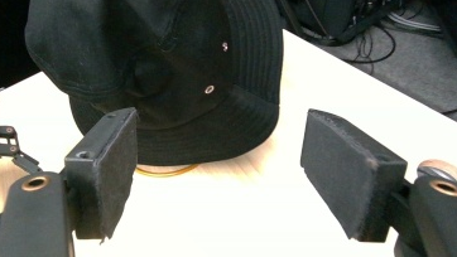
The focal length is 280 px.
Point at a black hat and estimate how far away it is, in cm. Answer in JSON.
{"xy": [154, 27], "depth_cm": 18.6}
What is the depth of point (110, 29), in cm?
18.8
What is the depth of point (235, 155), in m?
0.287
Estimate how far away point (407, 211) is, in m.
0.061
